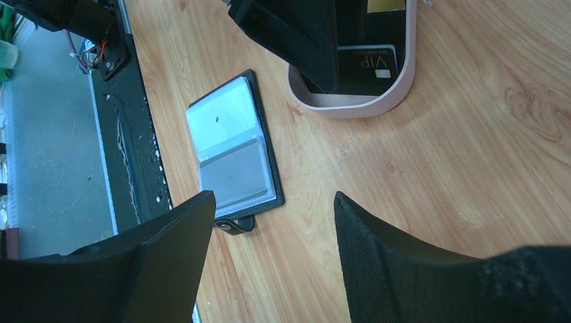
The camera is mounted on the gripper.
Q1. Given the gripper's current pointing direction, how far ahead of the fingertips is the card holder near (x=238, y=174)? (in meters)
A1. 0.107m.

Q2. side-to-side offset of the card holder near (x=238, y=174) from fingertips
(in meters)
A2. 0.042m to the left.

